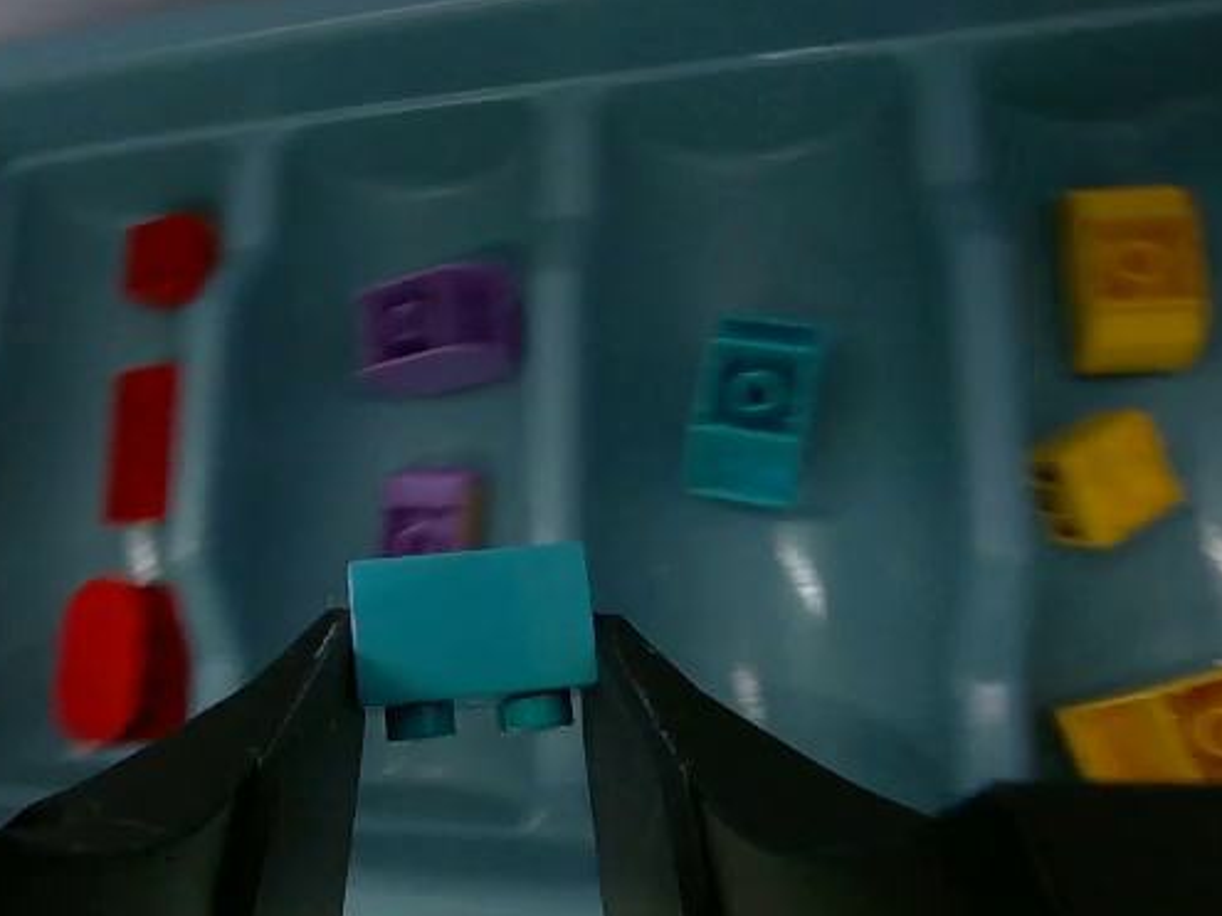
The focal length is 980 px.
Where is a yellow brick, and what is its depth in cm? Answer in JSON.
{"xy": [1136, 290], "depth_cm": 30.2}
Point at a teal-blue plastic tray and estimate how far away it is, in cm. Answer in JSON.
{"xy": [830, 129], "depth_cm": 34.3}
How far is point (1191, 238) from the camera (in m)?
0.30
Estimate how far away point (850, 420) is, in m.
0.33
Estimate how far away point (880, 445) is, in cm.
32.3
